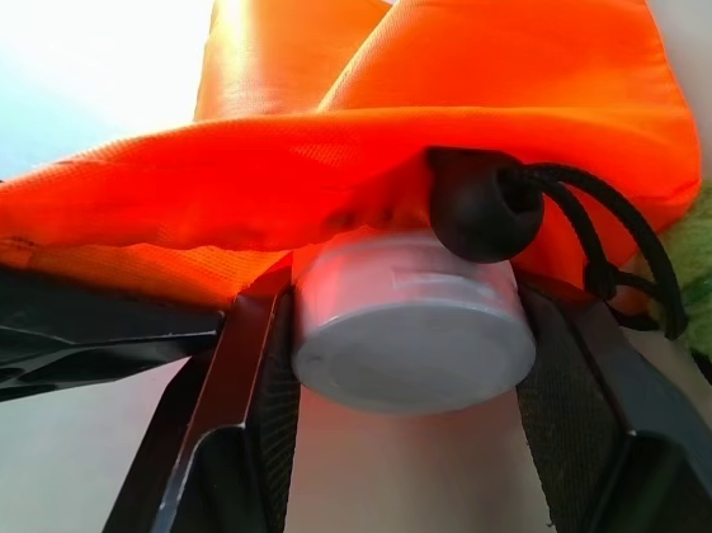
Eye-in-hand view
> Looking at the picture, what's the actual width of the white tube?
3.4 centimeters
